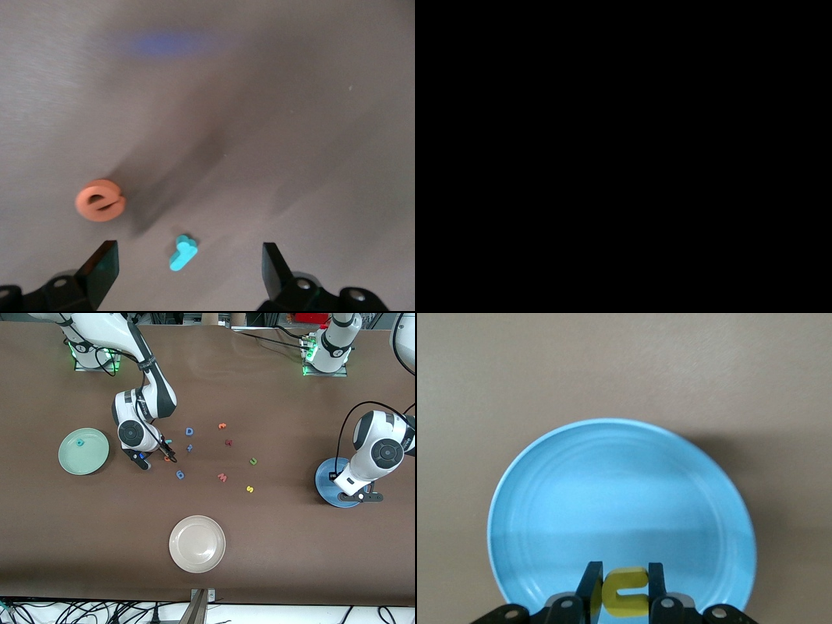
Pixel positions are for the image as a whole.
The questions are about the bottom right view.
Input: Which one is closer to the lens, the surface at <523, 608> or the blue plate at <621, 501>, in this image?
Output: surface at <523, 608>
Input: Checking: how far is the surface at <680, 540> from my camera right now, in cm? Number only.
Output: 22.0
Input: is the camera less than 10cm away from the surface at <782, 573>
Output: nope
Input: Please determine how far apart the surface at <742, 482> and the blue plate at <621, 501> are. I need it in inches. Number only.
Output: 3.5
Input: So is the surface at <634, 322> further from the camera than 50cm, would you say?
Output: nope
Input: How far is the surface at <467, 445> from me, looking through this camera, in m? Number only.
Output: 0.247
